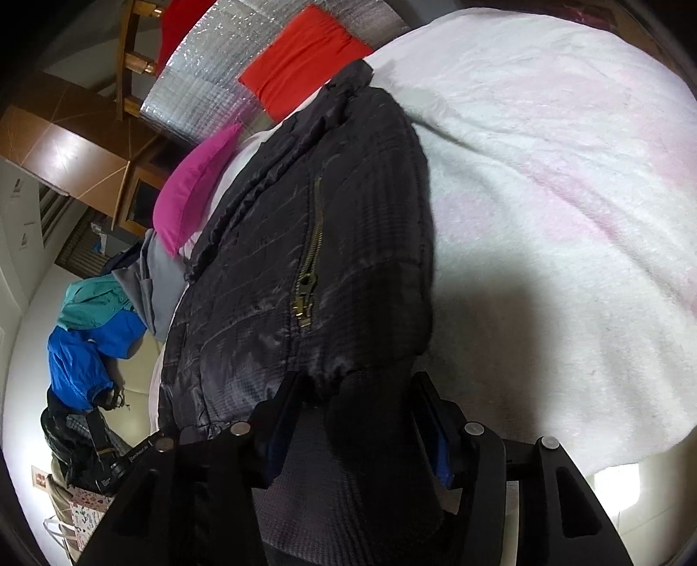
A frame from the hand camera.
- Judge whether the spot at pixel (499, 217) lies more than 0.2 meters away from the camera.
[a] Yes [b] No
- b
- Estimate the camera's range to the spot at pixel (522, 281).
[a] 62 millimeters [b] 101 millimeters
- b
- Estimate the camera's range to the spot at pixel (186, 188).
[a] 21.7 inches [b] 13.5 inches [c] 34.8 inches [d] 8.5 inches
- a
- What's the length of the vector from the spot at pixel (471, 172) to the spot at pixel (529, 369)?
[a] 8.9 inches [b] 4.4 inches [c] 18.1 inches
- b
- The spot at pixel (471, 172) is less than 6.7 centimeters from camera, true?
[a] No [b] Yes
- a
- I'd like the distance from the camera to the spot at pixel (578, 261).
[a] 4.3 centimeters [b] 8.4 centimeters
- b
